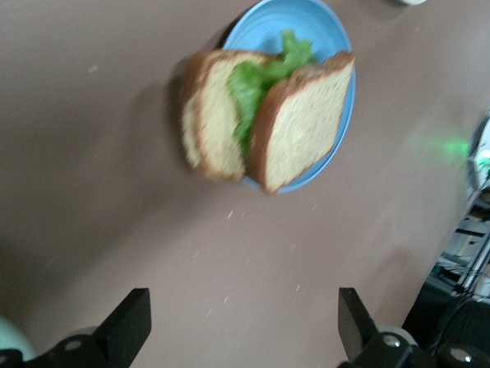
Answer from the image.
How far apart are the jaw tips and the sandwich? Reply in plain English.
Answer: I'd put it at 13.3cm.
